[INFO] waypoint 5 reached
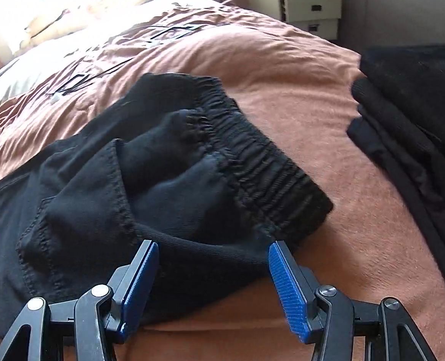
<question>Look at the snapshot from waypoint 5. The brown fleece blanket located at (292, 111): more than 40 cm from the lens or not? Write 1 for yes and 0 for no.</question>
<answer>0</answer>
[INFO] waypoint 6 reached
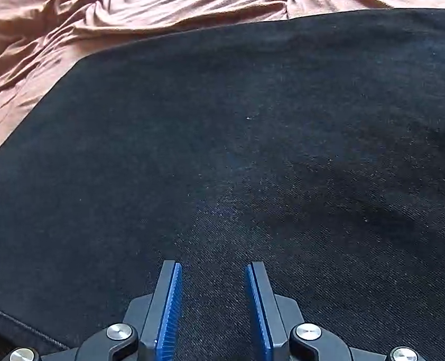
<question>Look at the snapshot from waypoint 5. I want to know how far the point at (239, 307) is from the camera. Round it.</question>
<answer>16 cm</answer>
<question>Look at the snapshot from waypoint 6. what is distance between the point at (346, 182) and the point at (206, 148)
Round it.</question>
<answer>9 cm</answer>
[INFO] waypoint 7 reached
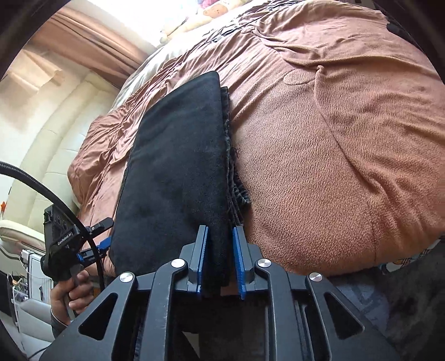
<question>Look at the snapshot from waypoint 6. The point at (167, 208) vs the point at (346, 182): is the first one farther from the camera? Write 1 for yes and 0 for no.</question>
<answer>1</answer>
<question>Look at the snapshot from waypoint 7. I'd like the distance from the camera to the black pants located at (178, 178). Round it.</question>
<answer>19 cm</answer>
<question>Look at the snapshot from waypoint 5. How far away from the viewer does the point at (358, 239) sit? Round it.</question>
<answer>18 cm</answer>
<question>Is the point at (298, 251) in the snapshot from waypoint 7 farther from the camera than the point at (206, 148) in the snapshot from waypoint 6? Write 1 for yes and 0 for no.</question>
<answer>0</answer>
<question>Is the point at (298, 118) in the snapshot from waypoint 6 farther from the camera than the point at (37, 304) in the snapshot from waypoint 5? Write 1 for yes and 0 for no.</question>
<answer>1</answer>
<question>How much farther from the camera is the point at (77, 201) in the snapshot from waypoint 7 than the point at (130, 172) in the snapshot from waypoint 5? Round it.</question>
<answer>65 cm</answer>
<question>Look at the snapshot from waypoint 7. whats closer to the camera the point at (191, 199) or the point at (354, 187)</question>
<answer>the point at (354, 187)</answer>
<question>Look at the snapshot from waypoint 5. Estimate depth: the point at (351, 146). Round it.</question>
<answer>24 cm</answer>
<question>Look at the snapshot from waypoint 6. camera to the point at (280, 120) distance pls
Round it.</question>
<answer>20 cm</answer>
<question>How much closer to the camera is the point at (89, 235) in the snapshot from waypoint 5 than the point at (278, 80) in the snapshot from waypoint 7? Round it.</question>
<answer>6 cm</answer>
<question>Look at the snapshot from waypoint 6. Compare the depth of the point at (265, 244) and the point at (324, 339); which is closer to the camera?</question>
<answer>the point at (324, 339)</answer>
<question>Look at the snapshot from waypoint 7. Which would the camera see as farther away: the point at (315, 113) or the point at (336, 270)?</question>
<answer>the point at (315, 113)</answer>
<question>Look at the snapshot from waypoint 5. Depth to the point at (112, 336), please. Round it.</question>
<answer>6 cm</answer>
